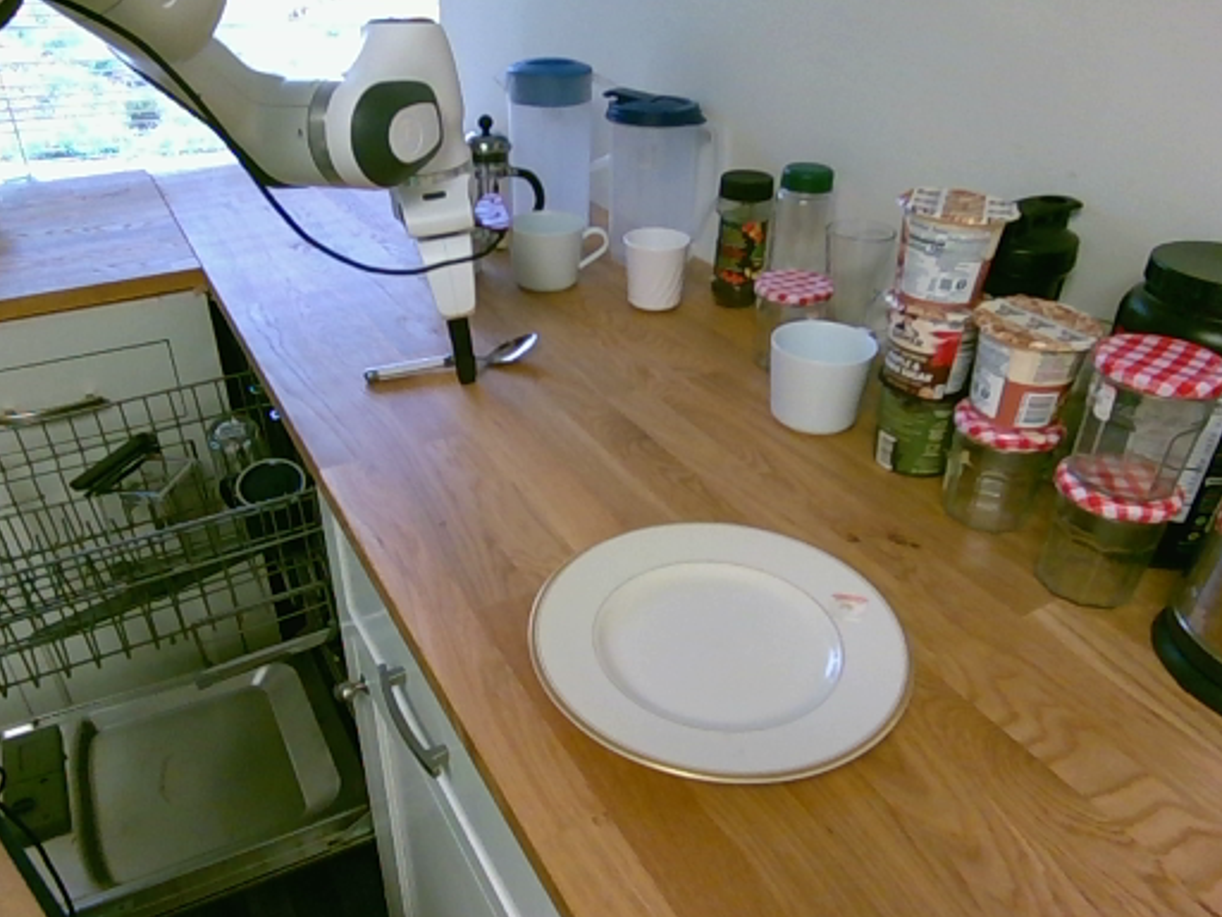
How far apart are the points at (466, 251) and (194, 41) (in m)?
0.302
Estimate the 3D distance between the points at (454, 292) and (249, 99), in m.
0.237
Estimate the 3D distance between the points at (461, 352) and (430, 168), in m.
0.185
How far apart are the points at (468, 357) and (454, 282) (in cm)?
11.0
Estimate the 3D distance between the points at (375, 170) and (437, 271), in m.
0.113
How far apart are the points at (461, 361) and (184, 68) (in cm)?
36.9
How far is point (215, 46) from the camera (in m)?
0.749
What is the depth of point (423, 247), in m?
0.864
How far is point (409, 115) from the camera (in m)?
0.788
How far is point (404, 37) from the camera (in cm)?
80.5
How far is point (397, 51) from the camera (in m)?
0.801
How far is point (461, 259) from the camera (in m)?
0.867
